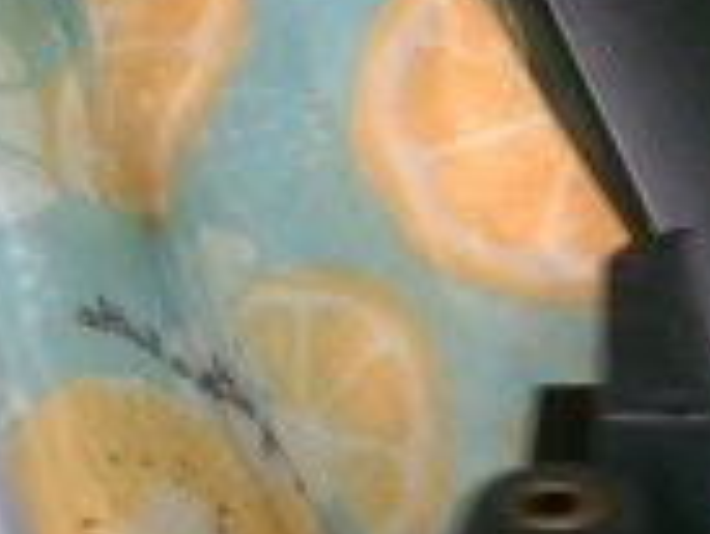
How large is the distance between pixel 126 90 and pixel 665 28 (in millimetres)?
63

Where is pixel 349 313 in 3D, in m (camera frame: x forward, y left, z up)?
(0.107, 0.000, -0.004)

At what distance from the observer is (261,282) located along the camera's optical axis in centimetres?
11.7

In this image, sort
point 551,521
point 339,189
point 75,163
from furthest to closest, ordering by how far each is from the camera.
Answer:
point 75,163 → point 339,189 → point 551,521

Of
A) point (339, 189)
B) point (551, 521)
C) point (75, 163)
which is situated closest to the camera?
point (551, 521)

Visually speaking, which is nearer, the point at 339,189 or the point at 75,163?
the point at 339,189

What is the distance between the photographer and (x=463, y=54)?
0.372ft

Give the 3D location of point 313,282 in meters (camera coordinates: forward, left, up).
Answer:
(0.111, 0.003, -0.001)

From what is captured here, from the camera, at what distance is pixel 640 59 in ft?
0.366

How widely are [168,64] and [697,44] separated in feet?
0.195

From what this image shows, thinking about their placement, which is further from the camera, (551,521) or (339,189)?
(339,189)

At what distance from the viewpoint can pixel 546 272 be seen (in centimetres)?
9.9

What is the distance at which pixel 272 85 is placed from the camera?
0.123 meters

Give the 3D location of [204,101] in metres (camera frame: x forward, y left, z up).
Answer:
(0.129, 0.015, 0.018)

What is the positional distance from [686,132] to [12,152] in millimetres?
81

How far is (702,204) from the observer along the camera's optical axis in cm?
10.2

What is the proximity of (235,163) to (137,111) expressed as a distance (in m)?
0.021

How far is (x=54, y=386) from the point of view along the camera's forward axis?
12.5 cm

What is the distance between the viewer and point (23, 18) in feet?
0.548

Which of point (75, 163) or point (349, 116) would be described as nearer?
point (349, 116)

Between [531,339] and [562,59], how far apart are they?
33 mm

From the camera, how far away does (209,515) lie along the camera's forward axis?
0.116 m

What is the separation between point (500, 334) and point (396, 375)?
0.010 metres
